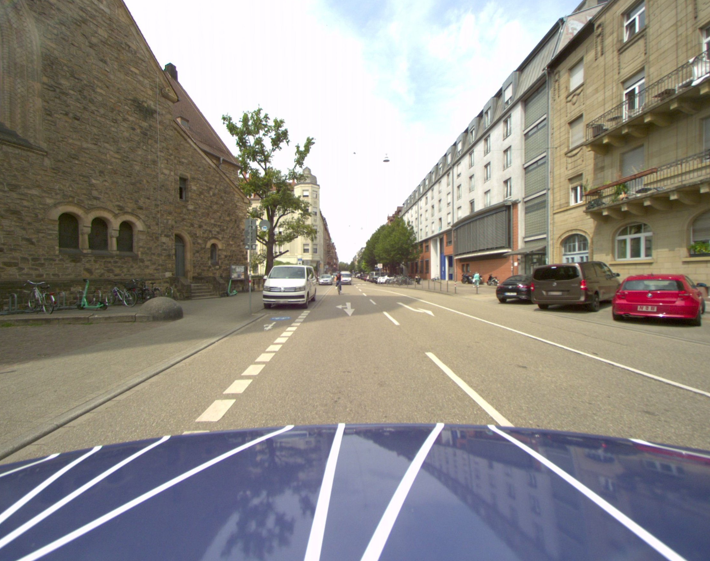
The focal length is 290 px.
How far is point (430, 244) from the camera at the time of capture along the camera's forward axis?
49.9 m

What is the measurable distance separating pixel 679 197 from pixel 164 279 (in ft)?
75.2

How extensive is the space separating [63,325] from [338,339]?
745 cm

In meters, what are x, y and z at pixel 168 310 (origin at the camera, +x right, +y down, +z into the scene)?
(-5.93, 0.97, 8.97)

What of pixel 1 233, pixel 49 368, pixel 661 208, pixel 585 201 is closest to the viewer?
pixel 49 368

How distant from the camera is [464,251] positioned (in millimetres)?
33949

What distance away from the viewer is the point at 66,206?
10.7 metres

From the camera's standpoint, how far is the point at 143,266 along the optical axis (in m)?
13.5

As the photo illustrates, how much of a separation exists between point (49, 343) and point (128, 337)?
145 centimetres

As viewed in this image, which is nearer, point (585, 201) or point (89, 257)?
point (89, 257)

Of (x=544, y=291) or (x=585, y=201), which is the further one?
(x=585, y=201)

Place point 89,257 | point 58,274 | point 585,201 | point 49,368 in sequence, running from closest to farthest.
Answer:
point 49,368 → point 58,274 → point 89,257 → point 585,201

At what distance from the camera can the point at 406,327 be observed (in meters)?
8.89

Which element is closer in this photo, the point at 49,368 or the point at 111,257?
the point at 49,368

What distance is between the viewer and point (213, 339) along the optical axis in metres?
7.30

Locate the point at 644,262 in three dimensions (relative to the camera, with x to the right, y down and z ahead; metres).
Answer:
(13.57, -0.84, 14.36)

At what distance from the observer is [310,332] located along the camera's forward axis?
8.12 metres

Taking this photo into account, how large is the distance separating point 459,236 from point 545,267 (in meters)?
11.9

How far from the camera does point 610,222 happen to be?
53.0ft

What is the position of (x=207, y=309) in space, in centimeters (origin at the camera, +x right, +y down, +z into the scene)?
(-642, 125, 1237)

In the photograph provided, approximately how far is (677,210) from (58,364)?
2113 cm

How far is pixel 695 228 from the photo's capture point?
12.6m

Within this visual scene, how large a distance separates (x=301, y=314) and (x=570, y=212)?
18.7 metres
